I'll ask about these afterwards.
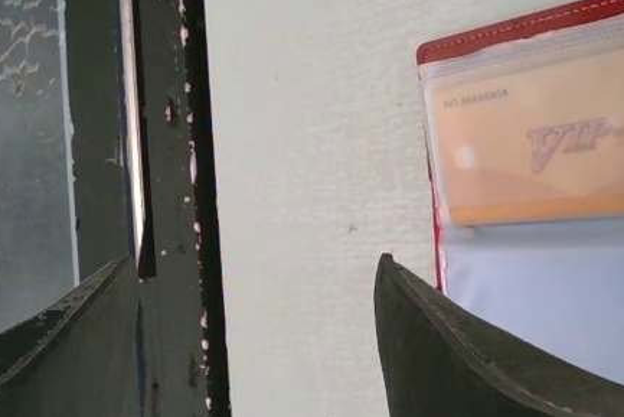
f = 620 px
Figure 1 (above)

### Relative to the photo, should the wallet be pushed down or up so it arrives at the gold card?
Up

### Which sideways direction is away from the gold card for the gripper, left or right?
Left

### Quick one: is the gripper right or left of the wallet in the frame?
Left

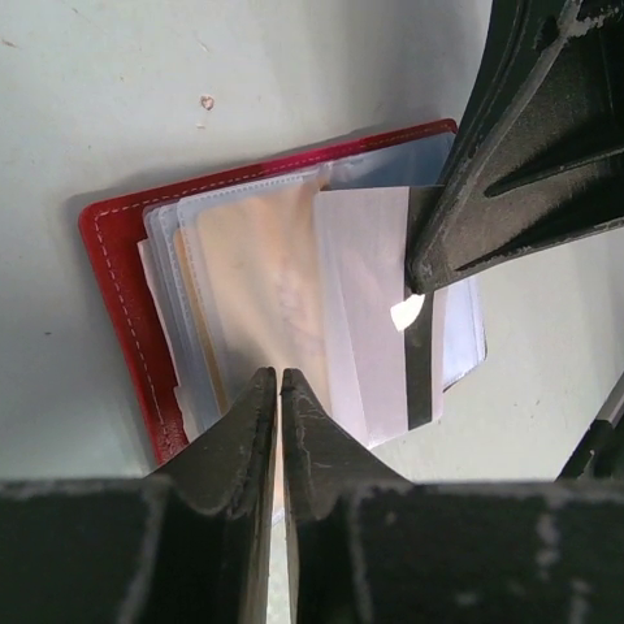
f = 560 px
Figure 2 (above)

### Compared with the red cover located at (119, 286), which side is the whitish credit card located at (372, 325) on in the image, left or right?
Right

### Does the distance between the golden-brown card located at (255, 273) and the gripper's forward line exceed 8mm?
Yes

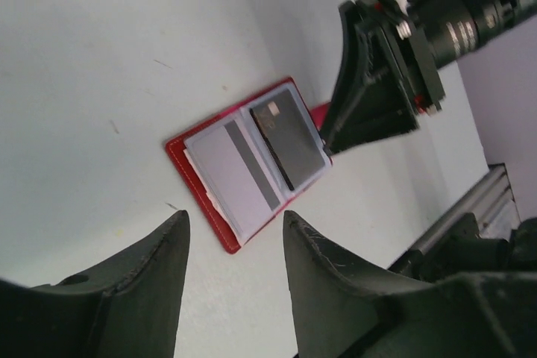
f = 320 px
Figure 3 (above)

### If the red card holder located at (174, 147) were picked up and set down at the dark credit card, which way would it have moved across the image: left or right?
Right

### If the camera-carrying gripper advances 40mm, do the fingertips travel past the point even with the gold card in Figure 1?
No

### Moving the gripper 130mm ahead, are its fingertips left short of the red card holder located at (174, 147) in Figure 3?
No

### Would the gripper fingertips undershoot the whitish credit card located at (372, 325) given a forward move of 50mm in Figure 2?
No

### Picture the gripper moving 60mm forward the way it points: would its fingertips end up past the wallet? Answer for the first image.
Yes

